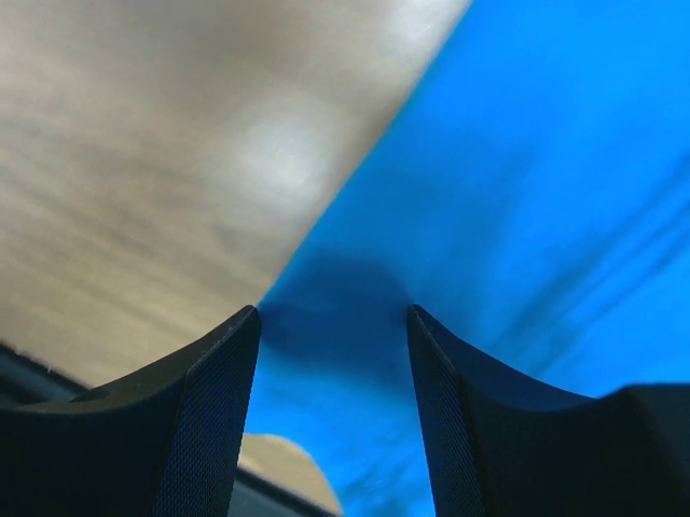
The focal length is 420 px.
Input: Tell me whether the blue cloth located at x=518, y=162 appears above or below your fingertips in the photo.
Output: above
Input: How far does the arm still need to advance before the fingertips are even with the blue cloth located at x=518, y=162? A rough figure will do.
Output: around 2 cm
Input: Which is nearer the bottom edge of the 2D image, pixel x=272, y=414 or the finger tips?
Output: pixel x=272, y=414
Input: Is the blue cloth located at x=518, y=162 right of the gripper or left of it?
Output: right
